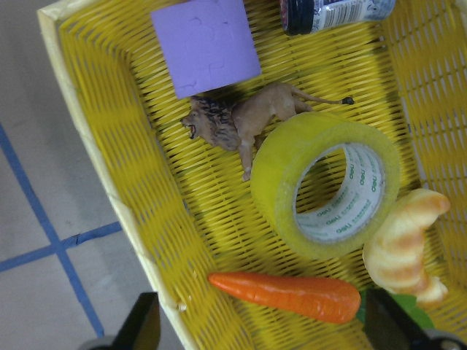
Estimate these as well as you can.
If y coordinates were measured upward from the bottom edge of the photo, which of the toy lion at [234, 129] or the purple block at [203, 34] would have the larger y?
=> The purple block
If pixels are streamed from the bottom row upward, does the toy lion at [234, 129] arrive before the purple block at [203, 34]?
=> Yes
